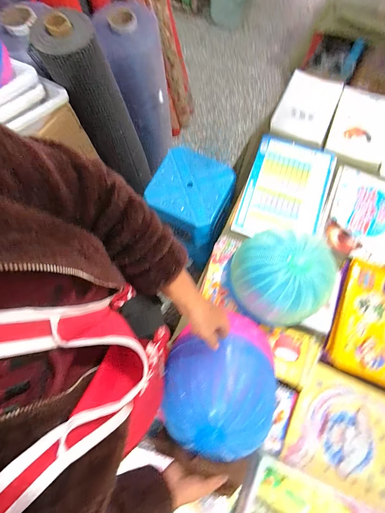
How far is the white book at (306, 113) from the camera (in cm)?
89.9
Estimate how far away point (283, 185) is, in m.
0.818
